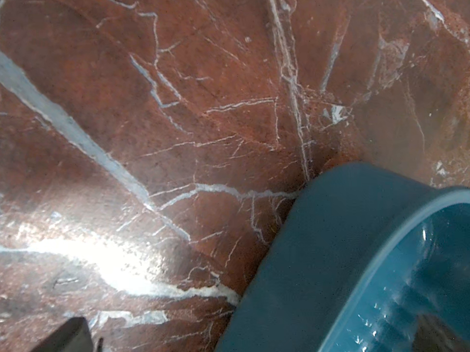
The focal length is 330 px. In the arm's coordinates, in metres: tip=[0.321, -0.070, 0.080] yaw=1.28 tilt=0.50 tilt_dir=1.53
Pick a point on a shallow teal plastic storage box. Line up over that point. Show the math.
Shallow teal plastic storage box: pixel (387, 248)
Spot straight below the gripper: (182, 216)
Gap right in the picture ≈ 0.063 m
Gap up in the picture ≈ 0.001 m
Picture right, in the arm's axes = (cos(yaw), sin(yaw)) = (cos(1.28), sin(1.28)) = (0.287, 0.958)
Picture up, in the arm's axes = (-sin(yaw), cos(yaw)) = (-0.958, 0.287)
Move = gap right × picture right + gap up × picture up = 0.063 × (0.287, 0.958) + 0.001 × (-0.958, 0.287) = (0.017, 0.061) m
Target = tip + move = (0.321, -0.070) + (0.017, 0.061) = (0.338, -0.009) m
Length of the move = √(0.017² + 0.061²) = 0.063 m
Lined up before the move (within 0.02 m)? 0.063 ≥ 0.02, so no
